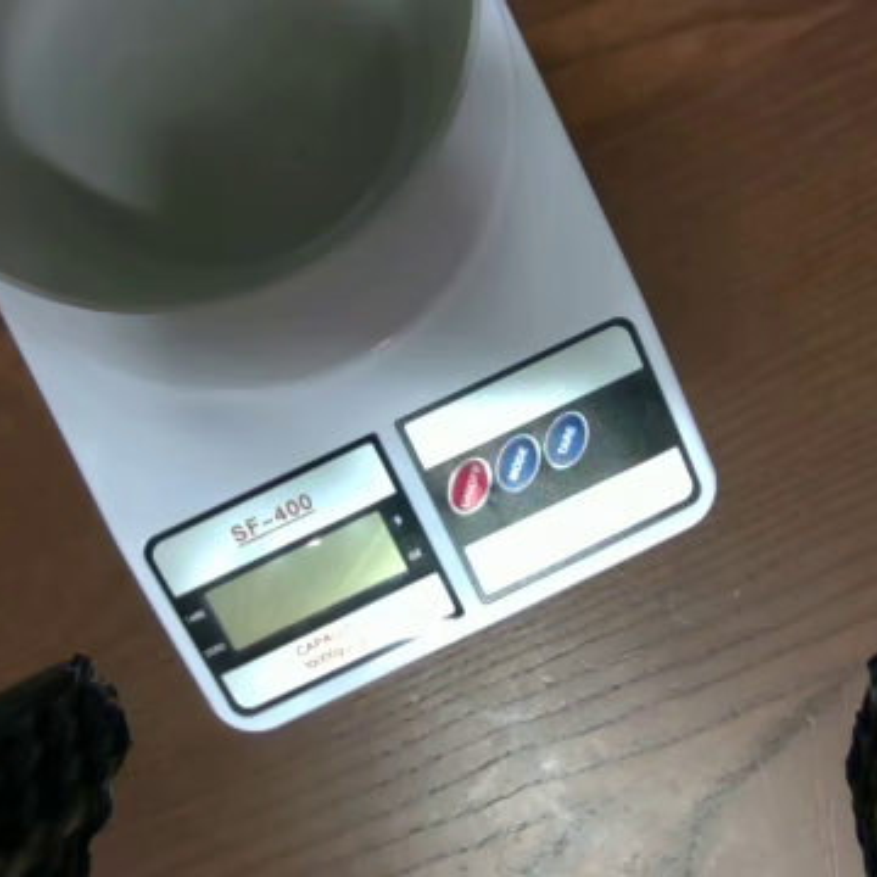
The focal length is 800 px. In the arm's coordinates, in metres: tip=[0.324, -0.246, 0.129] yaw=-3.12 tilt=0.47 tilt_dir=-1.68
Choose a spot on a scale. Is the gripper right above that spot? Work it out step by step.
Scale: pixel (546, 269)
Where the gripper would land: (460, 568)
Gap right in the image ≈ 0.022 m
Gap up in the image ≈ 0.079 m
Image right, in the arm's axes = (cos(yaw), sin(yaw)) = (cos(-3.12), sin(-3.12)) = (-1.000, -0.022)
Image up, in the arm's axes = (-sin(yaw), cos(yaw)) = (0.022, -1.000)
Move = gap right × image right + gap up × image up = 0.022 × (-1.000, -0.022) + 0.079 × (0.022, -1.000) = (-0.020, -0.079) m
New position = tip + move = (0.324, -0.246) + (-0.020, -0.079) = (0.304, -0.325) m
Distance to move = √((-0.020)² + (-0.079)²) = 0.081 m
Lined up (within 0.02 m)? 0.081 ≥ 0.02, so no
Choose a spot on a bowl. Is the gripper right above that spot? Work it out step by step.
Bowl: pixel (147, 147)
Where the gripper would land: (460, 568)
Gap right in the image ≈ -0.075 m
Gap up in the image ≈ 0.102 m
Image right, in the arm's axes = (cos(yaw), sin(yaw)) = (cos(-3.12), sin(-3.12)) = (-1.000, -0.022)
Image up, in the arm's axes = (-sin(yaw), cos(yaw)) = (0.022, -1.000)
Move = gap right × image right + gap up × image up = -0.075 × (-1.000, -0.022) + 0.102 × (0.022, -1.000) = (0.077, -0.100) m
New position = tip + move = (0.324, -0.246) + (0.077, -0.100) = (0.401, -0.346) m
Distance to move = √(0.077² + (-0.100)²) = 0.126 m
Lined up (within 0.02 m)? 0.126 ≥ 0.02, so no
